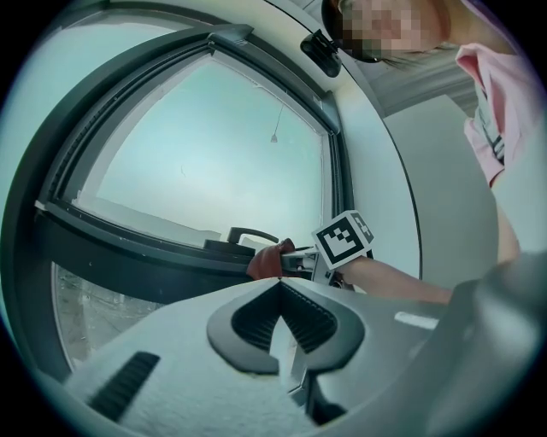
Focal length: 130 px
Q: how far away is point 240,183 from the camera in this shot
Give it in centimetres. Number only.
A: 35.2
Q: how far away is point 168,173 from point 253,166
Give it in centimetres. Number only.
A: 23.9
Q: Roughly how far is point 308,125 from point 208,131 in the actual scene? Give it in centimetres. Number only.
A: 55.3
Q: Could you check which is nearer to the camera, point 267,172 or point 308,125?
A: point 267,172
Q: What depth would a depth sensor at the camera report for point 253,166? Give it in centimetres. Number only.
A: 38.9
